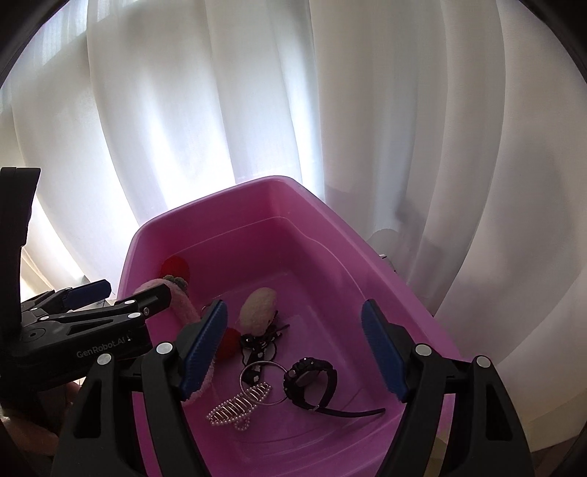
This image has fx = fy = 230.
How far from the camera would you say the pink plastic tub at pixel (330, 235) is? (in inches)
10.0 in
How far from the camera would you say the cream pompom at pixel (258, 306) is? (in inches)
12.9 in
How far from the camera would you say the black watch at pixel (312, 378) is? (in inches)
10.7 in
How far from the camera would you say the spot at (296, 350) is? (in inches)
13.0 in
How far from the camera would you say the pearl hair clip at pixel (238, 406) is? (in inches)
9.2 in
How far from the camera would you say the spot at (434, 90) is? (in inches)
8.2 in
